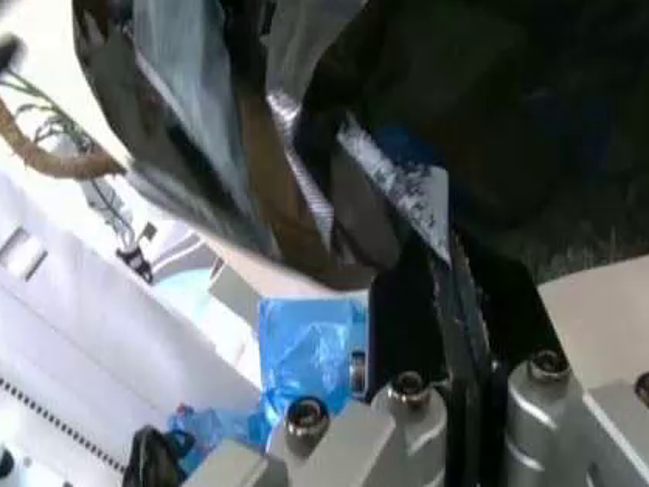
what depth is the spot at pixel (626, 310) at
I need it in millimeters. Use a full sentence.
The spot at pixel (626, 310) appears at a camera distance of 468 millimeters.

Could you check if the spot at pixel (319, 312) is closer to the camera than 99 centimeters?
Yes.

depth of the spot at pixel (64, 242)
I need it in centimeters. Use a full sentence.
From the viewpoint of this photo, the spot at pixel (64, 242) is 119.6 centimeters away.

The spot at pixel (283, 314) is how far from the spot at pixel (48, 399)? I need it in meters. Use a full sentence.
Measured in 3D, the distance from the spot at pixel (48, 399) to the spot at pixel (283, 314) is 0.655 meters.

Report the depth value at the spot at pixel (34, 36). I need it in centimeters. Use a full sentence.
The estimated depth of the spot at pixel (34, 36) from the camera is 61.3 centimeters.

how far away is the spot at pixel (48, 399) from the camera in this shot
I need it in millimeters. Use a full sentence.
From the lens, the spot at pixel (48, 399) is about 1091 millimeters away.

